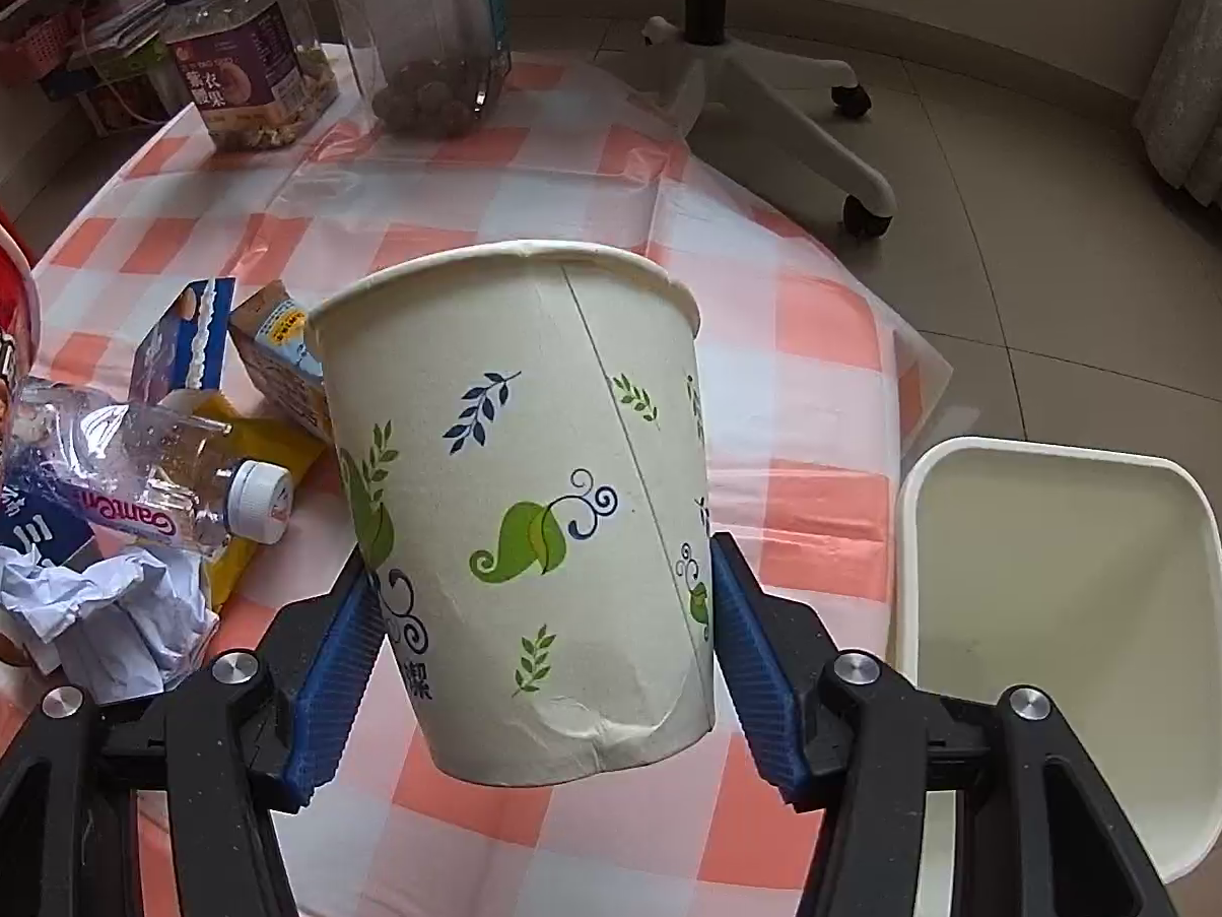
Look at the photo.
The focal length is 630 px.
(1) Moving the bin seen at (1071,574) toward the paper cup seen at (513,391): is that a move to the left or to the right in this view?
Solution: Left.
(2) Is the paper cup seen at (513,391) too wide for the fingers, given they open to 2 centimetres? Yes or no?
Solution: Yes.
(3) How does the bin seen at (1071,574) compare with the paper cup seen at (513,391) in distance from the camera? Answer farther or closer.
Solution: Farther.
(4) To drag the paper cup seen at (513,391) across to the bin seen at (1071,574), does it go up or down in the image?
Solution: Down.
